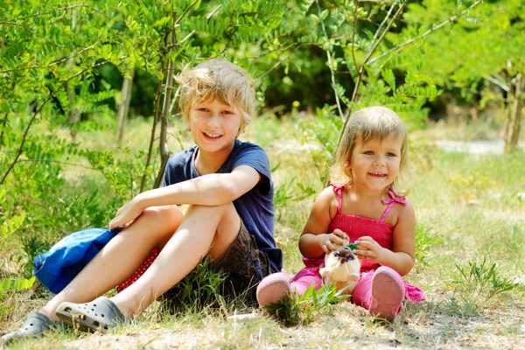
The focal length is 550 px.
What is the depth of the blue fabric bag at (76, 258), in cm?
207.0
